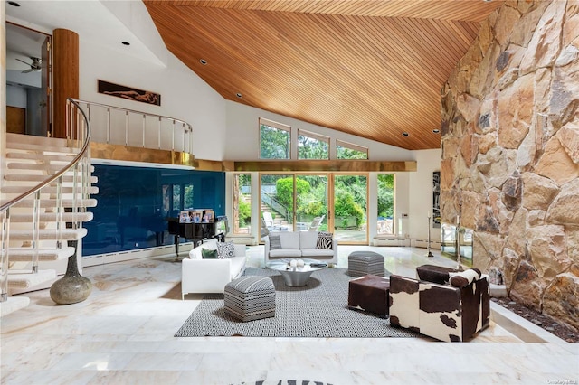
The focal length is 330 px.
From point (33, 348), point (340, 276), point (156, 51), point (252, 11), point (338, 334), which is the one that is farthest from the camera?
point (156, 51)

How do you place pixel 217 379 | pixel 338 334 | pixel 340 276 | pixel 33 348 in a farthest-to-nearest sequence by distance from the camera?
pixel 340 276
pixel 338 334
pixel 33 348
pixel 217 379

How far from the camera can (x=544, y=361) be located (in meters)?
2.69

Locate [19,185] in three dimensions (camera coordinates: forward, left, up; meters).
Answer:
(4.96, 4.06, 0.10)

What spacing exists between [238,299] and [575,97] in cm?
463

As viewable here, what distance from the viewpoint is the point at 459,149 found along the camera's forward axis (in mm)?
6383

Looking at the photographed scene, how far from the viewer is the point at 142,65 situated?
870 cm

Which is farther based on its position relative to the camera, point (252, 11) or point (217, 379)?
point (252, 11)

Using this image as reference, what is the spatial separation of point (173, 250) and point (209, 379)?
7668 mm

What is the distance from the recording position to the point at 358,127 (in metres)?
9.63

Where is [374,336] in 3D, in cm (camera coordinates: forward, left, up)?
(397, -103, -173)

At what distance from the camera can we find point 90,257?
7.87 metres

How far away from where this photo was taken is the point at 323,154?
35.3ft

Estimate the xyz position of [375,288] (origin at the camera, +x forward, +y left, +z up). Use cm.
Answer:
(463, -121, -135)

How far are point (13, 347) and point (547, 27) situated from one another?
267 inches

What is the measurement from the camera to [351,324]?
430cm

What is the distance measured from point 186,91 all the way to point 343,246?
6.75 metres

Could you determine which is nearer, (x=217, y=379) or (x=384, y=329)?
(x=217, y=379)

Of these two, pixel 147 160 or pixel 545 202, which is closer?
pixel 545 202

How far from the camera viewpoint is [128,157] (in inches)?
280

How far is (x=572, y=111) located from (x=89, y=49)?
9159mm

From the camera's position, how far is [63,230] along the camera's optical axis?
13.7ft

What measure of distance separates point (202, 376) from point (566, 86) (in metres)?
4.75
